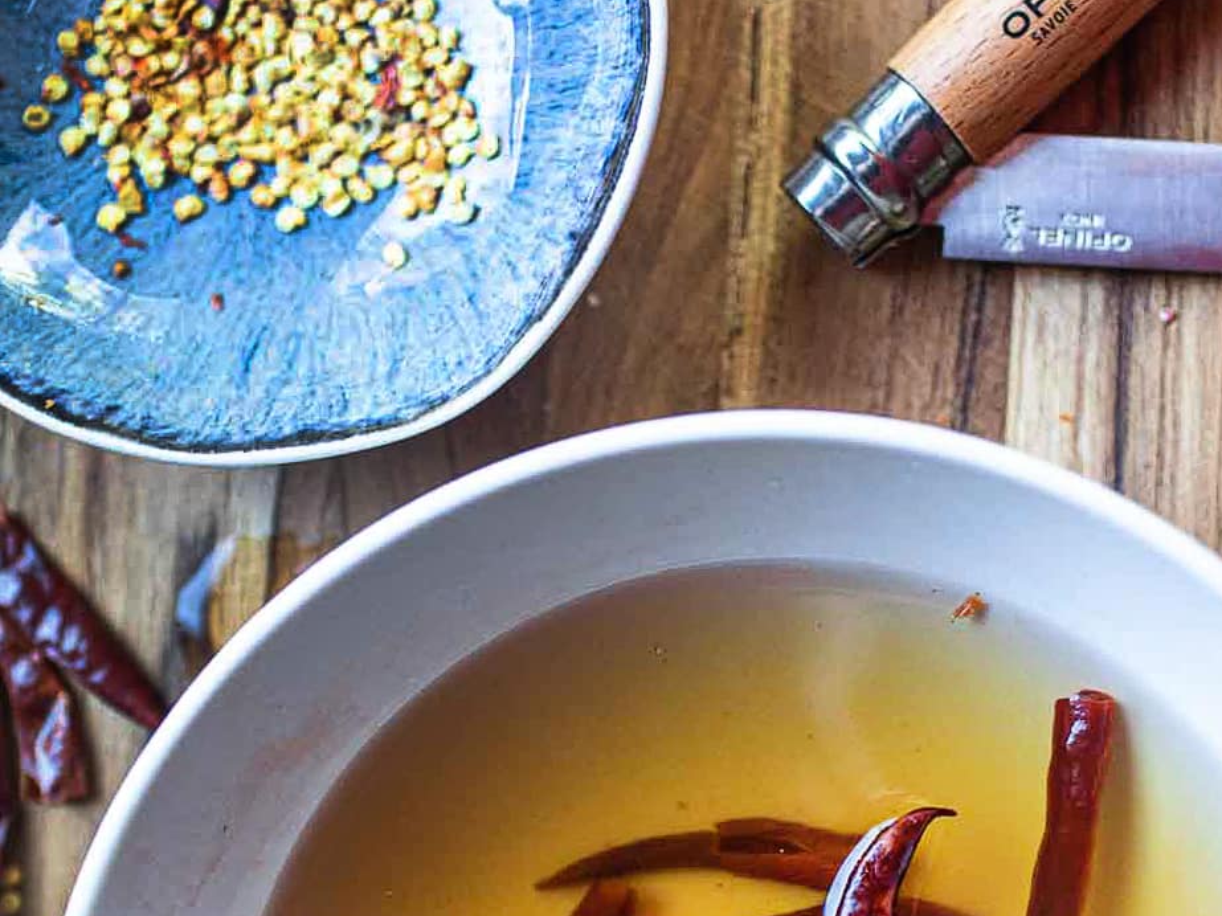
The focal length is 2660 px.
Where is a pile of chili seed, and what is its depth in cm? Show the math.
Pixel: (270, 65)
Opposite edges: (60, 60), (470, 74)
Span in pixels = √((470 − 60)² + (74 − 60)²) = 410 px
Physical span ≈ 5.8 cm
Depth = focal length × physical span / span in pixels = 2660 × 5.8 / 410 = 37.6 cm
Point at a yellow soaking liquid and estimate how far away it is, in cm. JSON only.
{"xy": [706, 759], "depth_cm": 36.7}
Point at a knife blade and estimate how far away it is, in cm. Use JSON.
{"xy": [1218, 211], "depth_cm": 36.0}
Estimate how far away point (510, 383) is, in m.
0.364
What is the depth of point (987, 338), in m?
0.367
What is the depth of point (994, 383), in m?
0.367
